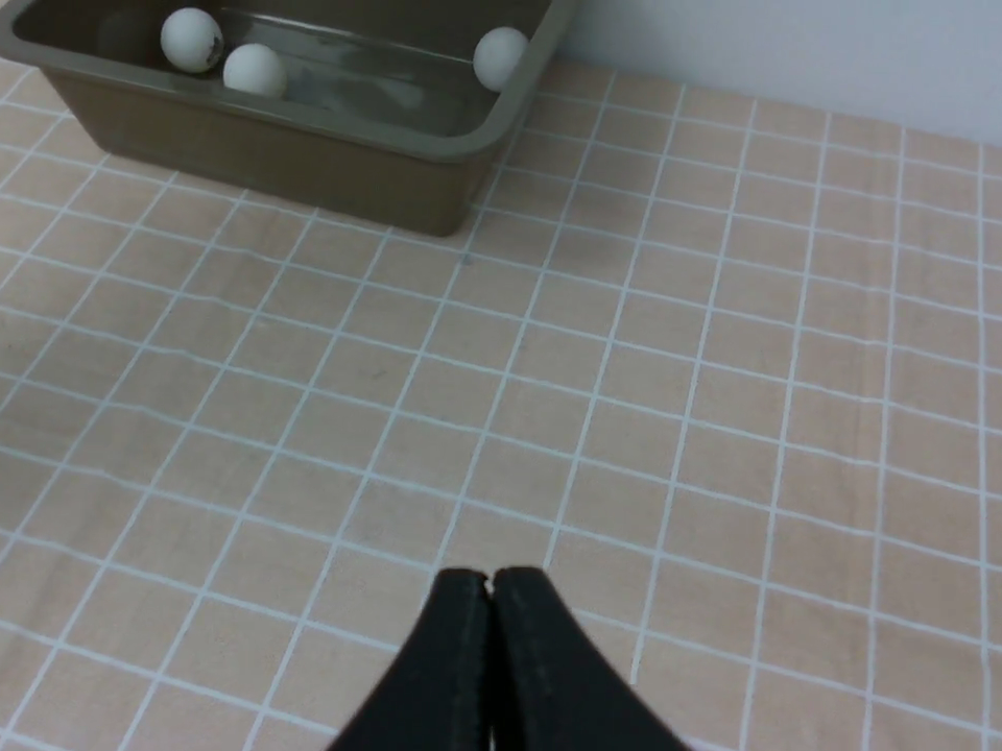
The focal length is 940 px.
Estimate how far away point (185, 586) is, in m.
0.429
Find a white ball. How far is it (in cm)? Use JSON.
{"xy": [190, 32], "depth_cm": 61.5}
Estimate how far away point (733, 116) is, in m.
0.633
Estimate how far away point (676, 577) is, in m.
0.434
